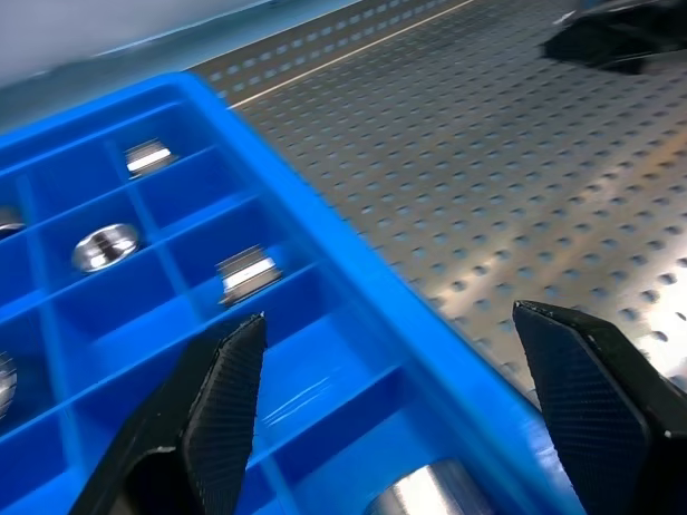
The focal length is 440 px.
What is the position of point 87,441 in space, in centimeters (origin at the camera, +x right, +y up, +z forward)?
(-8.4, -6.1, 14.3)

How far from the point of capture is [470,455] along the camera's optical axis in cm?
12.3

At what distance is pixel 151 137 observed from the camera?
263 millimetres

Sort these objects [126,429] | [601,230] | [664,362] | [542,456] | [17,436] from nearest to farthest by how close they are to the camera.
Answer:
[126,429] → [542,456] → [17,436] → [664,362] → [601,230]

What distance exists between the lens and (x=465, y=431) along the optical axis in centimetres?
11.8

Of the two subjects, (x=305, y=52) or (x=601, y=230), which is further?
(x=305, y=52)

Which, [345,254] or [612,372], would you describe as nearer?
[612,372]

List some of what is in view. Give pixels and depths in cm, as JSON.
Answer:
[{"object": "blue tray", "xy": [326, 259], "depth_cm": 15.9}]

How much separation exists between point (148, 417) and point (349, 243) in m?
0.098

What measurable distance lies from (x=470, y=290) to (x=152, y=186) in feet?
0.556

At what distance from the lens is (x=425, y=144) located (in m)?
0.305

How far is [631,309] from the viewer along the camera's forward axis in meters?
0.207

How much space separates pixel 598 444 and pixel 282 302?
0.129 metres

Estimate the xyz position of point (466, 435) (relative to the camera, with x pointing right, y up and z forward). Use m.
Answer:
(0.034, -0.049, 0.118)

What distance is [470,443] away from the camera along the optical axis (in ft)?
0.391

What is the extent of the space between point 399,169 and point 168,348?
188 millimetres

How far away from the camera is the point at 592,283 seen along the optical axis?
0.219 m

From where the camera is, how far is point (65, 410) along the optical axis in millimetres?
145
